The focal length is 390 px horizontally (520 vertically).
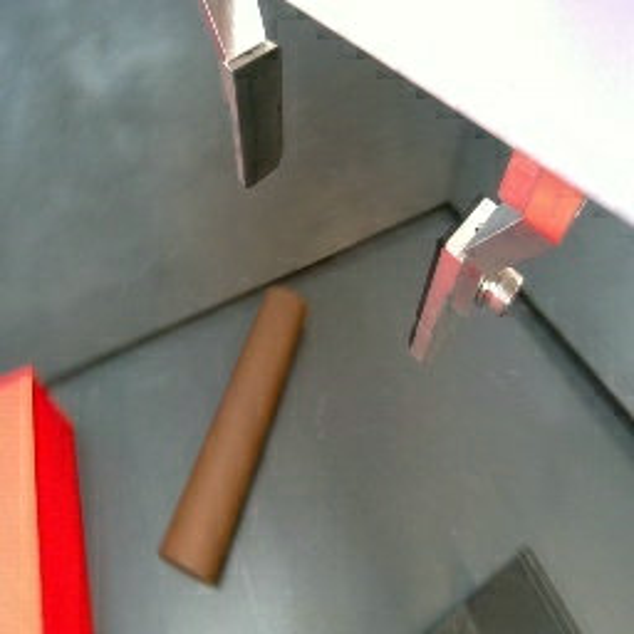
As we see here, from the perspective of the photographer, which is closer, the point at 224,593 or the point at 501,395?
the point at 224,593

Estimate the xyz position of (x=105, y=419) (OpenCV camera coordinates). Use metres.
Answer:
(-0.140, 0.051, 0.263)

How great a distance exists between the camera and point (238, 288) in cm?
30.5

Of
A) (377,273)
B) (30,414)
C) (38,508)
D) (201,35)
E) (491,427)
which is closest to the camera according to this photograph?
(38,508)

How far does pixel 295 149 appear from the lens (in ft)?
1.008

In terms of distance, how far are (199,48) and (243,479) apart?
0.747ft

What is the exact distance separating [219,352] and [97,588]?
0.426 ft

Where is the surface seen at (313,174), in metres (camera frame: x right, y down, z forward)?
(0.003, -0.088, 0.314)

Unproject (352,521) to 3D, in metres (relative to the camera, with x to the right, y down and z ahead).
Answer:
(0.026, 0.089, 0.228)

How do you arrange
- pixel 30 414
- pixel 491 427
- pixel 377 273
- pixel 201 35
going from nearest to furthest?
pixel 30 414 < pixel 491 427 < pixel 201 35 < pixel 377 273

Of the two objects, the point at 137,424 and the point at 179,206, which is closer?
the point at 137,424

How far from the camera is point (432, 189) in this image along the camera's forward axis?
13.74 inches

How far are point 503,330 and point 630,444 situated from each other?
0.092 metres

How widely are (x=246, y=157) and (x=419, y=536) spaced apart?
184mm

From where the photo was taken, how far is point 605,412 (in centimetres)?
25.9

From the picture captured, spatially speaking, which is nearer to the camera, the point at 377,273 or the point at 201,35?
the point at 201,35

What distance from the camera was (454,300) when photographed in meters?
0.112

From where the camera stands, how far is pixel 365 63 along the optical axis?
317mm

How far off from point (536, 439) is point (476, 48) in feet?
0.781

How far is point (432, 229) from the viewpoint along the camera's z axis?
34.9 centimetres

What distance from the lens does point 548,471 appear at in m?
0.241

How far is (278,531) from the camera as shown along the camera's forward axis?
22.7 centimetres

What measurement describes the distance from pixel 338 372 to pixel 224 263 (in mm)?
108
